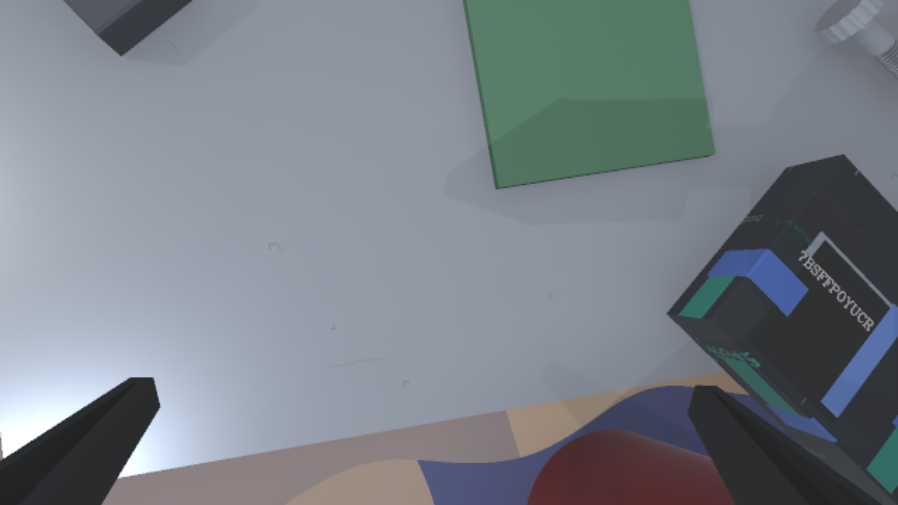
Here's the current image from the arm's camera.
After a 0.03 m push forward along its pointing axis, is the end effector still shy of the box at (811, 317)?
yes

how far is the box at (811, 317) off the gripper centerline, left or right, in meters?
Roughly 0.12 m to the right.

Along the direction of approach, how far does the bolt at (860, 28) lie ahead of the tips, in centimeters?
Roughly 12 cm ahead of the tips.

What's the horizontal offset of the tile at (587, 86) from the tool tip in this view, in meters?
About 0.05 m to the right, I think.

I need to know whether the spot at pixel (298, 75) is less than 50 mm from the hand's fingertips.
no

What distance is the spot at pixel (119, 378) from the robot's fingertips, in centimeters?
Approximately 12 cm.

